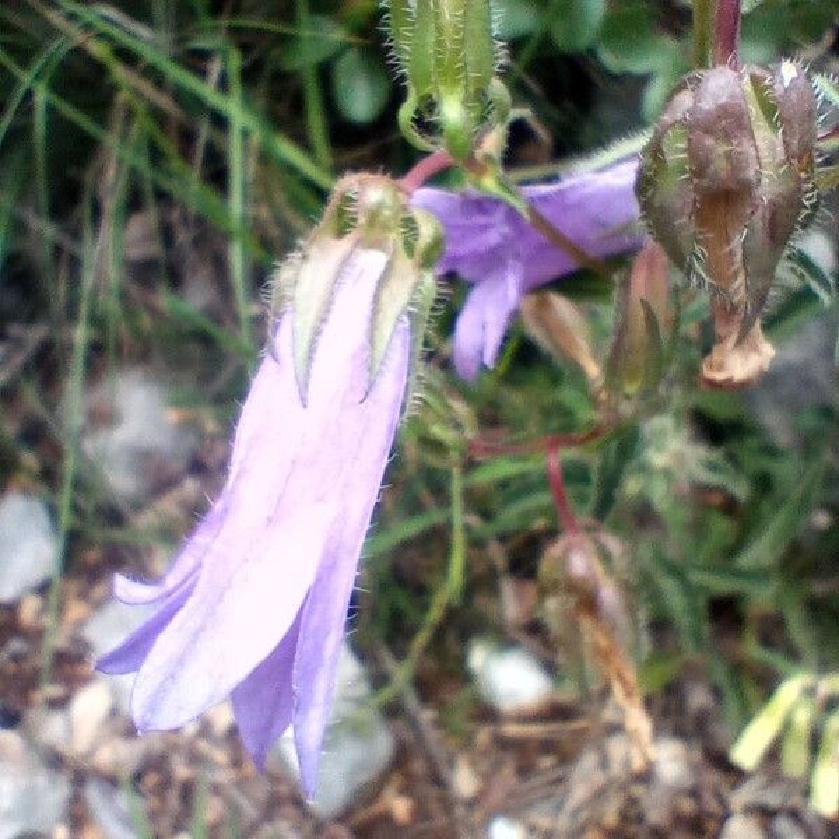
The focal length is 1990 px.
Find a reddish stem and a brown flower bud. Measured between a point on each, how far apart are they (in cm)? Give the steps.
Reddish stem: pixel (536, 443), depth ~ 13.7 cm
Brown flower bud: pixel (733, 196), depth ~ 10.4 cm
Offset across the image ~ 1.6 cm
Depth offset = 13.7 - 10.4 = 3.3 cm
Straight-line distance = sqrt(offset across the image**2 + depth offset**2) = sqrt(1.6**2 + 3.3**2) = 3.7 cm
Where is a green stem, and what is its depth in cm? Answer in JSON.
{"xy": [70, 439], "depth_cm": 17.2}
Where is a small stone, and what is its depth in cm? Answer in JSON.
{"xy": [344, 743], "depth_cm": 16.9}
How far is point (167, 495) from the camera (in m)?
0.18
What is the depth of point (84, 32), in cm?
16.2
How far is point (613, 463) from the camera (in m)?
0.14
